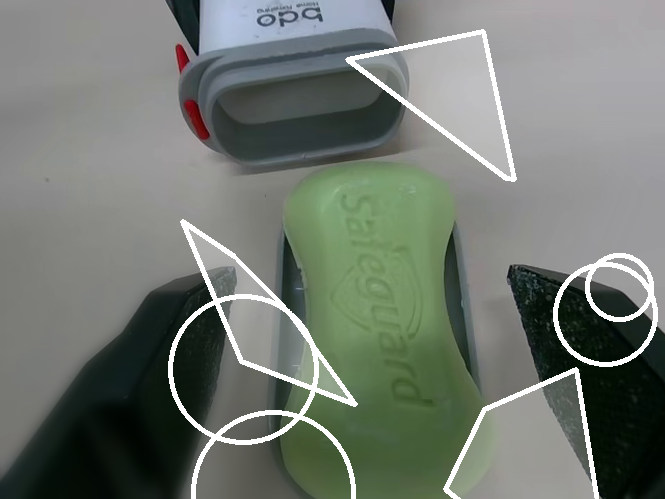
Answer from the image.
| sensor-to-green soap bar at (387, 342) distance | 8.7 centimeters. |
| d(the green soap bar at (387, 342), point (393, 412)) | 1.4 centimeters. |
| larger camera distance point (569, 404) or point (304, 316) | Point (304, 316). |
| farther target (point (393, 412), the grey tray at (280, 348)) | The grey tray at (280, 348). |
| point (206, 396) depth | 8.0 centimeters. |
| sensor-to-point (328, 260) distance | 9.8 centimeters. |
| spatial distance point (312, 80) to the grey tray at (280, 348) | 7.7 centimeters. |
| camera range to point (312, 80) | 11.9 centimeters. |
